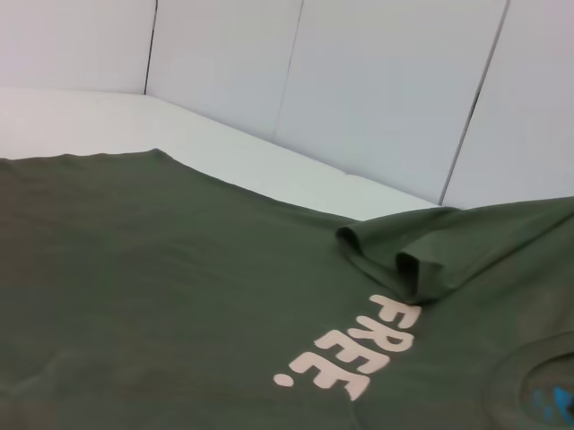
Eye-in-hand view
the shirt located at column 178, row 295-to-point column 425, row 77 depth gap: 503 millimeters
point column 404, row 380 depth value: 389 millimeters
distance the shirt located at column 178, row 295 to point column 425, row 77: 676 millimeters
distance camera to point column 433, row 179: 964 millimeters
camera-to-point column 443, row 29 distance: 921 millimeters
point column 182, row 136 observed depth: 1011 millimeters
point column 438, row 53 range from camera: 931 millimeters
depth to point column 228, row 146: 1018 millimeters
